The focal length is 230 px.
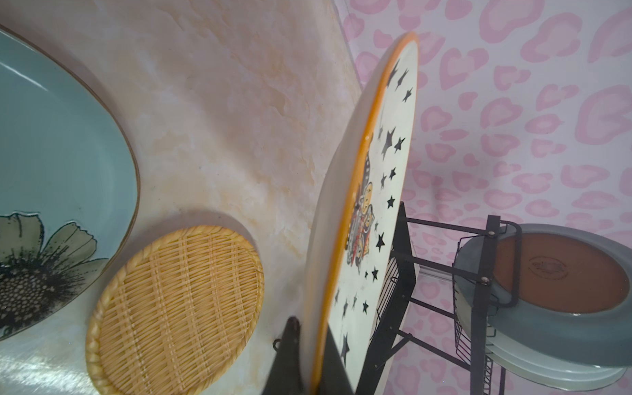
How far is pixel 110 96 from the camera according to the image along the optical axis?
0.637 feet

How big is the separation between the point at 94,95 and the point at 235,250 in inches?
7.40

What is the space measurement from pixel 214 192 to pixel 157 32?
0.16 metres

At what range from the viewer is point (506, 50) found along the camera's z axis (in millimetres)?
391

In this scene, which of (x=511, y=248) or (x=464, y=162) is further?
(x=464, y=162)

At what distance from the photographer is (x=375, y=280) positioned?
7.67 inches

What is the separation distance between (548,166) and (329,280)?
63.6 centimetres

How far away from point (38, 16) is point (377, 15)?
0.46 m

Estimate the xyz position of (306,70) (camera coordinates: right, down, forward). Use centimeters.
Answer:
(-1.7, -19.4, 37.6)

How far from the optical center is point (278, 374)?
0.211 ft

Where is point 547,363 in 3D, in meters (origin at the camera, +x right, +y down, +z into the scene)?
(0.292, 0.197, 0.303)

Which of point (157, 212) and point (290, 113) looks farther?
point (290, 113)

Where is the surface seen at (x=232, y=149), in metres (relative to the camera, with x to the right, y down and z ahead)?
(-0.106, -0.057, 0.286)

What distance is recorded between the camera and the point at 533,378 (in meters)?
0.33

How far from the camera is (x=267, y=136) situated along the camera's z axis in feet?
1.07

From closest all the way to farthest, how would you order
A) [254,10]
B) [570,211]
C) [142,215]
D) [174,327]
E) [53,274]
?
[53,274] < [142,215] < [174,327] < [254,10] < [570,211]

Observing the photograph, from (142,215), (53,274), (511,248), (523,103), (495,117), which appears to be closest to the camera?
(53,274)

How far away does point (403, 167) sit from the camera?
188 millimetres

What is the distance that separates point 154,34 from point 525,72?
0.54 metres

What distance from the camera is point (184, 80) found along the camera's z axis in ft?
0.78

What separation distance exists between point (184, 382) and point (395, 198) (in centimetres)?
28.6

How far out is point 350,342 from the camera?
16.1 centimetres
